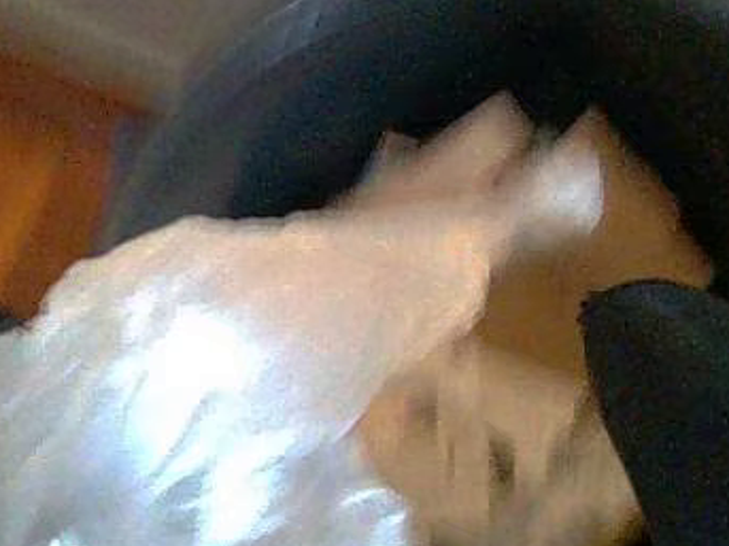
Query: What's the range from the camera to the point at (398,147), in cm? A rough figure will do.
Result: 39
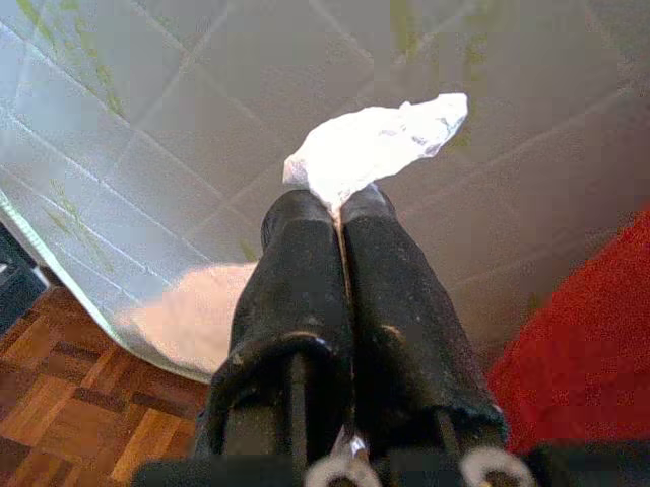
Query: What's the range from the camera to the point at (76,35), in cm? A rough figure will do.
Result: 32
